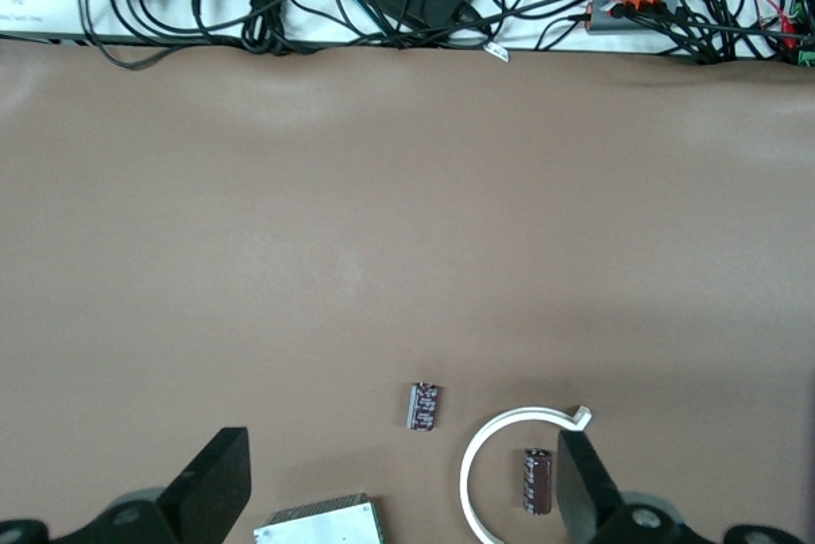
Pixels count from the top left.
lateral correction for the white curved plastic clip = right
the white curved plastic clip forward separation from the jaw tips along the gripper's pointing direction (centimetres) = 38.7
